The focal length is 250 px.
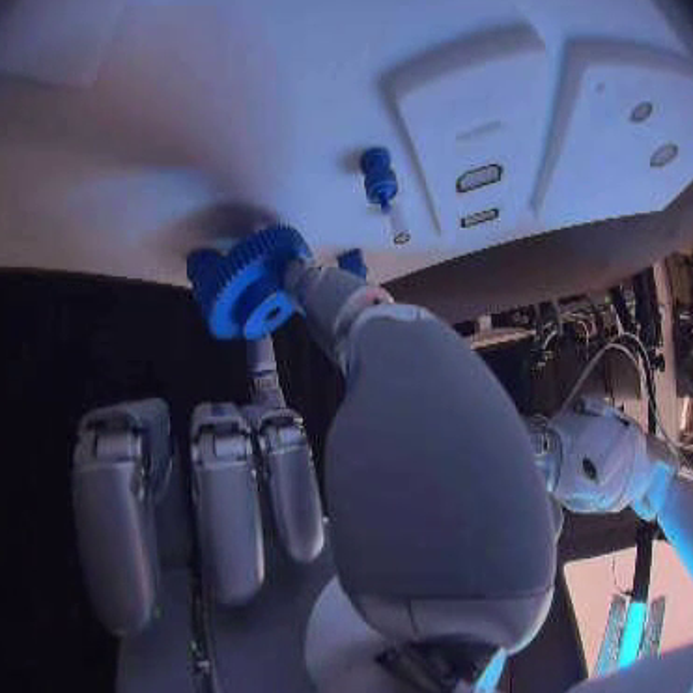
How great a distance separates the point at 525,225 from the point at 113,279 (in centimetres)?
27.6

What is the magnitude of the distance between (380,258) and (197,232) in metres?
0.129

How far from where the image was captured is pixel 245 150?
0.077 m

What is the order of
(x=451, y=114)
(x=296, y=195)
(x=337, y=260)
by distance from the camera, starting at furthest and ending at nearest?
(x=337, y=260), (x=296, y=195), (x=451, y=114)

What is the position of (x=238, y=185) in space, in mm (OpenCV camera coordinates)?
(-44, -55, 92)

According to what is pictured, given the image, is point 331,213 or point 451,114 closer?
point 451,114

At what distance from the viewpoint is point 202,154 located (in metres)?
0.072

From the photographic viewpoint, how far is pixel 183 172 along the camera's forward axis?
0.075 meters

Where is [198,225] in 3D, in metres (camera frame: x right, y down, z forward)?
(-0.071, -0.049, 0.105)

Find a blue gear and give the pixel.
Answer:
[249, 281]

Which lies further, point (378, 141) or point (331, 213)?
point (331, 213)

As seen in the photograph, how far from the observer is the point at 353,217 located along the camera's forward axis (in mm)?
134

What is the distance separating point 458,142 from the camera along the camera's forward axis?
0.081 meters

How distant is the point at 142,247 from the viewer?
0.332 ft

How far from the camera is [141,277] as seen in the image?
0.123 metres

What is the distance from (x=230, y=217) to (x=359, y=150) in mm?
65

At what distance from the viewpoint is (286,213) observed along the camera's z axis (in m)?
0.119
